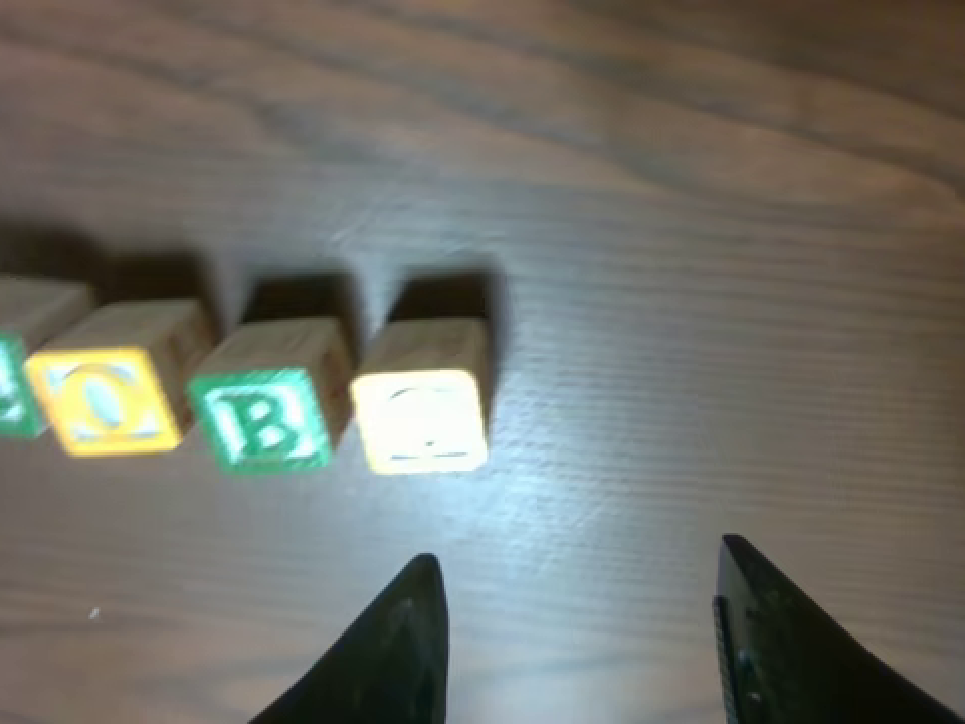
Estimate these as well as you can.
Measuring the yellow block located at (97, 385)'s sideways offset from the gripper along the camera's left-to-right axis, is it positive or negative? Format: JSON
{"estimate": "negative"}
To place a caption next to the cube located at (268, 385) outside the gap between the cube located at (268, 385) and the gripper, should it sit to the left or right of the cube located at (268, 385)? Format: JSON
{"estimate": "left"}
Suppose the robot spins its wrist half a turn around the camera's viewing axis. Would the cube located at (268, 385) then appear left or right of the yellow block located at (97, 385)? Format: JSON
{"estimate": "left"}
